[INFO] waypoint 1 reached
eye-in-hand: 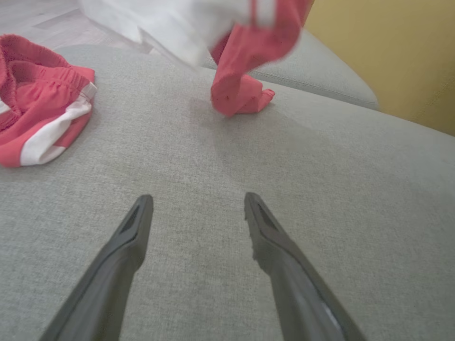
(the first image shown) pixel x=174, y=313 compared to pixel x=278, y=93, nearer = pixel x=174, y=313
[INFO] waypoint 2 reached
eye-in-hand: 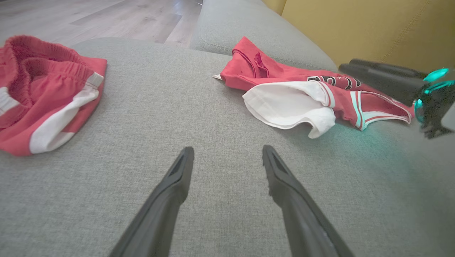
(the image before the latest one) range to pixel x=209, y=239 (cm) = 16.6
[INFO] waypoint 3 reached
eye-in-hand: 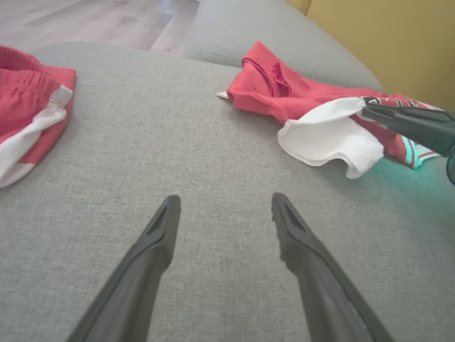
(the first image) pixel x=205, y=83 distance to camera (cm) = 34.4
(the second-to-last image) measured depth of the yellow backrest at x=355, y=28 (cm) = 64.3
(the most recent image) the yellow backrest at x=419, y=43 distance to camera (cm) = 60.9
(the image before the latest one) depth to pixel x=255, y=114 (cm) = 23.0
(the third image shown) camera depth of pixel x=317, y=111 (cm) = 22.2
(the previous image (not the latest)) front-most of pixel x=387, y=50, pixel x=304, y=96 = pixel x=304, y=96
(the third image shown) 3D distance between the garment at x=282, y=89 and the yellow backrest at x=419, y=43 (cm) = 60.1
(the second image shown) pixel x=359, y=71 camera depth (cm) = 19.0
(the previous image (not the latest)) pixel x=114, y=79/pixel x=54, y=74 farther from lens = pixel x=114, y=79
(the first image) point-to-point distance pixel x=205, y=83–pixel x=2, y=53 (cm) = 23.6
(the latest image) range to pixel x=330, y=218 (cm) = 18.4
